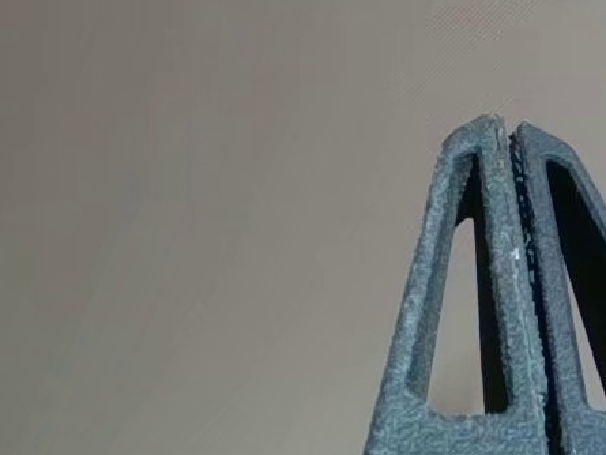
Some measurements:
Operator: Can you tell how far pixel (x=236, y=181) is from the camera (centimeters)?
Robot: approx. 38.2 cm
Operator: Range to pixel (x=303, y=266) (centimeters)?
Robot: approx. 41.4 cm
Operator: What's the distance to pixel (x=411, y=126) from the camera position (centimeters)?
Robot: approx. 35.3 cm
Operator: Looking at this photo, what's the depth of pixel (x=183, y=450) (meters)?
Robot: approx. 0.528 m
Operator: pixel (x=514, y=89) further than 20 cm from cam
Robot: yes
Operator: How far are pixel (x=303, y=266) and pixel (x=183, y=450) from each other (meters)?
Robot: approx. 0.172 m
